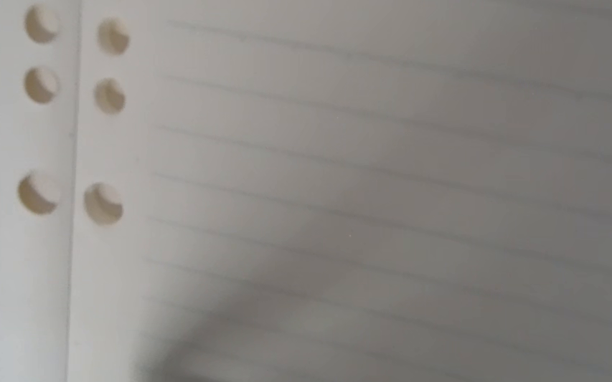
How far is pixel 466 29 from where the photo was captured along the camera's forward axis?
0.076 meters

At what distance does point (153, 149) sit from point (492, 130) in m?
0.056

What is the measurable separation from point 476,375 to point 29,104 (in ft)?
0.307

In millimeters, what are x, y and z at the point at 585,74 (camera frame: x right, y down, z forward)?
(39, -16, 78)

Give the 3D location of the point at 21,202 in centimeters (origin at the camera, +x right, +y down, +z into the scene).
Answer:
(-5.6, 0.2, 8.7)

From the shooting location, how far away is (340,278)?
9.1 centimetres

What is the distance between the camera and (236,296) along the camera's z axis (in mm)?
93

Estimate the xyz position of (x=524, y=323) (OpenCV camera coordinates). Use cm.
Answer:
(3.6, 2.1, 9.2)

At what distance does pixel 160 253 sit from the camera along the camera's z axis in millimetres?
90

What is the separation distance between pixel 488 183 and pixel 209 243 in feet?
0.158

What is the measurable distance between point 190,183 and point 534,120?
0.183 feet

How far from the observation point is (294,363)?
0.097 meters

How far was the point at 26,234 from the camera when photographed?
9.0 centimetres

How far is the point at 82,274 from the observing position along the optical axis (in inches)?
3.63

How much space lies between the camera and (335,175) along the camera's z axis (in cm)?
8.4

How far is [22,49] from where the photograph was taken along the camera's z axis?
0.077 m

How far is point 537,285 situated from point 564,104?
0.093 feet
